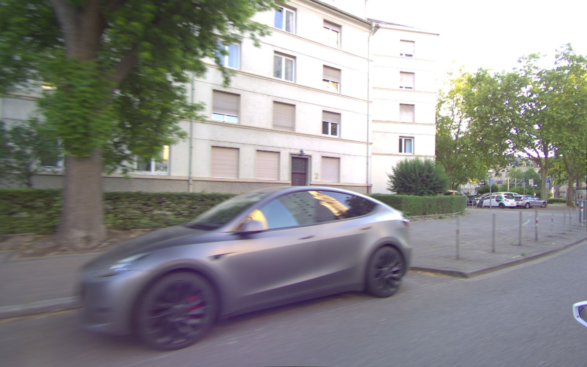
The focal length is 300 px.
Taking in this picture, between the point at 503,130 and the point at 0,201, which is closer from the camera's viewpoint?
the point at 0,201

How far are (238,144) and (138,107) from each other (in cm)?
932

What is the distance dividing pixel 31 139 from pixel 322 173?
1494 centimetres

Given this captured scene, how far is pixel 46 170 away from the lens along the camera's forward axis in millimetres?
12863

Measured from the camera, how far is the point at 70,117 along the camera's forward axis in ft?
20.2

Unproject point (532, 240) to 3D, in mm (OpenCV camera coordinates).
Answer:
(6933, 1538, 8830)

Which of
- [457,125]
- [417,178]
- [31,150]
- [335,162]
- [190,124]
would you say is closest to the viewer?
[31,150]

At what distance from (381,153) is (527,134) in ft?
54.5

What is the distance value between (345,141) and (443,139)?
33.6 meters

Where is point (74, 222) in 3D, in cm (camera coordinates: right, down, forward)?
(-486, 77, 661)

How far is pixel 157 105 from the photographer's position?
8549 millimetres

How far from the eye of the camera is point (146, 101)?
7.60 meters

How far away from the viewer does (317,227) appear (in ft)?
12.8

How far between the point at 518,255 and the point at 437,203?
384 inches

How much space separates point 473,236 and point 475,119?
30221 millimetres

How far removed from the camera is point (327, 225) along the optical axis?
404cm

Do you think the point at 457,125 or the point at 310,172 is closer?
the point at 310,172

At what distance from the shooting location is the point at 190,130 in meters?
15.9

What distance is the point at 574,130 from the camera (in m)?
33.0

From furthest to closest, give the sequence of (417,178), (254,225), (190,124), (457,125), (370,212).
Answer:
(457,125) → (417,178) → (190,124) → (370,212) → (254,225)

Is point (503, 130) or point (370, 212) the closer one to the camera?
point (370, 212)

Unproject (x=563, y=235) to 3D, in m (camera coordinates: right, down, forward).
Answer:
(8.85, 1.60, 9.94)

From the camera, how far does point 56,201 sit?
24.0 feet
